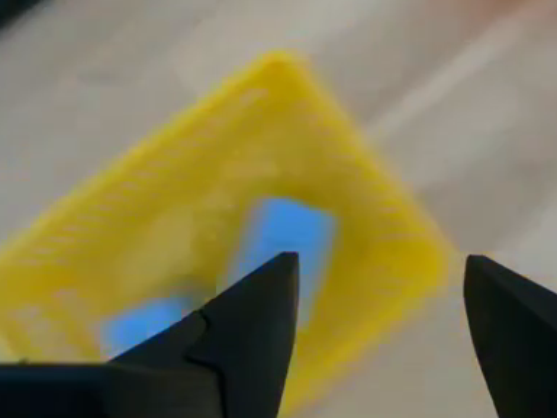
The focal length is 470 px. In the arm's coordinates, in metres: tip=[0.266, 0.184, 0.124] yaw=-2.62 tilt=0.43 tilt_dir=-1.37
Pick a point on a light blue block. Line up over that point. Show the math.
Light blue block: pixel (292, 228)
Where the gripper would land: (319, 245)
Offset right in the image ≈ -0.016 m
Offset up in the image ≈ 0.009 m
Image right, in the arm's axes = (cos(yaw), sin(yaw)) = (cos(-2.62), sin(-2.62)) = (-0.867, -0.498)
Image up, in the arm's axes = (-sin(yaw), cos(yaw)) = (0.498, -0.867)
Move = offset right × image right + offset up × image up = -0.016 × (-0.867, -0.498) + 0.009 × (0.498, -0.867) = (0.018, 0.000) m
Goal = tip + move = (0.266, 0.184) + (0.018, 0.000) = (0.284, 0.184) m
Distance to move = √(0.018² + 0.000²) = 0.018 m
Already lined up (within 0.02 m)? 0.018 < 0.02, so yes
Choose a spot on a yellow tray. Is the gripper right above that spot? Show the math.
Yellow tray: pixel (134, 243)
Where the gripper would land: (319, 245)
Offset right in the image ≈ -0.090 m
Offset up in the image ≈ 0.001 m
Image right, in the arm's axes = (cos(yaw), sin(yaw)) = (cos(-2.62), sin(-2.62)) = (-0.867, -0.498)
Image up, in the arm's axes = (-sin(yaw), cos(yaw)) = (0.498, -0.867)
Move = offset right × image right + offset up × image up = -0.090 × (-0.867, -0.498) + 0.001 × (0.498, -0.867) = (0.079, 0.044) m
Goal = tip + move = (0.266, 0.184) + (0.079, 0.044) = (0.345, 0.228) m
Distance to move = √(0.079² + 0.044²) = 0.090 m
Lined up (within 0.02 m)? 0.090 ≥ 0.02, so no
